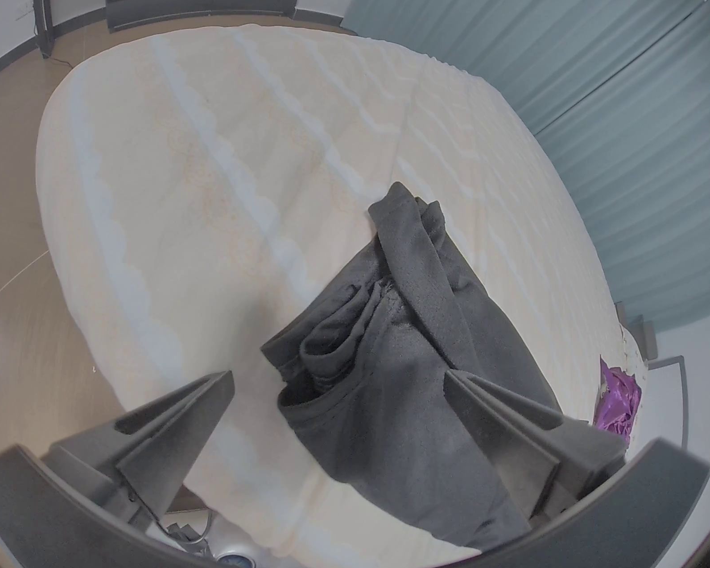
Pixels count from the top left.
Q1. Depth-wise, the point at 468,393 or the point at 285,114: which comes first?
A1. point at 468,393

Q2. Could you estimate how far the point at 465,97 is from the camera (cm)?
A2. 38.7

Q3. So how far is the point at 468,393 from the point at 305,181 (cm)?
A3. 14.2

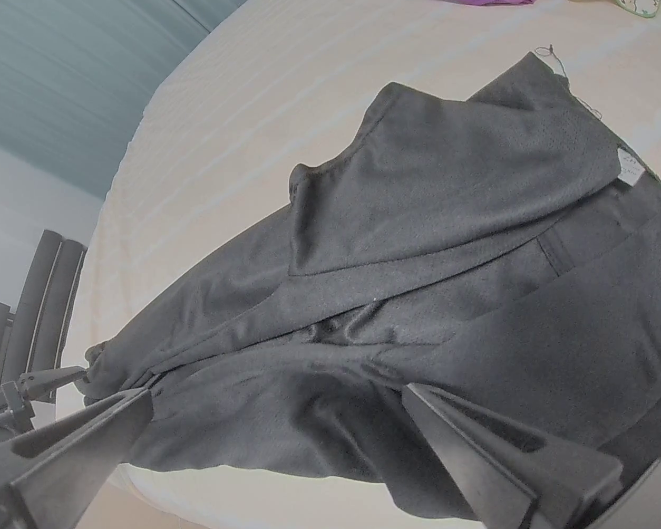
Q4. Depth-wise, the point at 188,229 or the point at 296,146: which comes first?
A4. point at 296,146

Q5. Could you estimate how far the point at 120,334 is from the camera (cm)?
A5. 26.1

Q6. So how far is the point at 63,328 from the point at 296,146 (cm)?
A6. 201.4

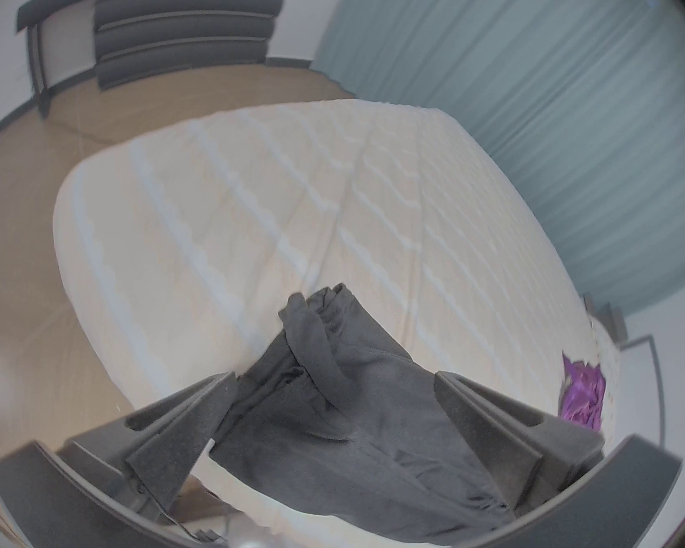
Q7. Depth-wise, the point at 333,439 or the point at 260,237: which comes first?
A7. point at 333,439

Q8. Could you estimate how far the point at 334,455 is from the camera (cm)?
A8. 13.4

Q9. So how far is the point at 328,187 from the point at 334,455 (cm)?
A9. 28.0

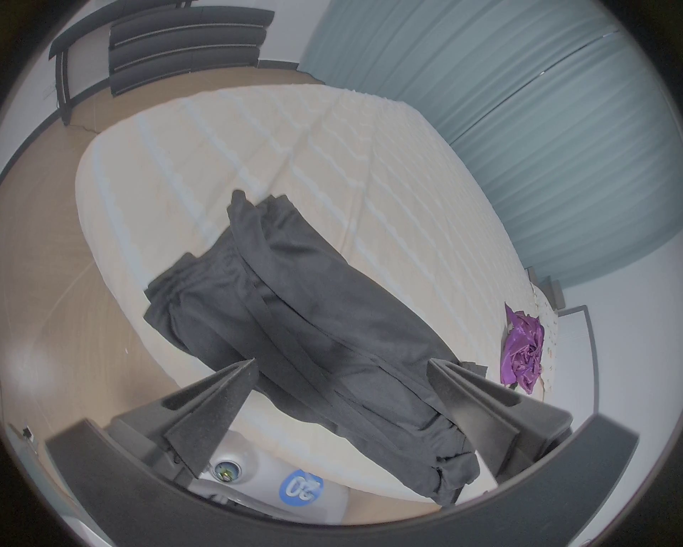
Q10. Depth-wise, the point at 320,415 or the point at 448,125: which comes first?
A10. point at 320,415

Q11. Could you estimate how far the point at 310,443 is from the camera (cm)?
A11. 14.0

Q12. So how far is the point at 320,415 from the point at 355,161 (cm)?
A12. 36.8

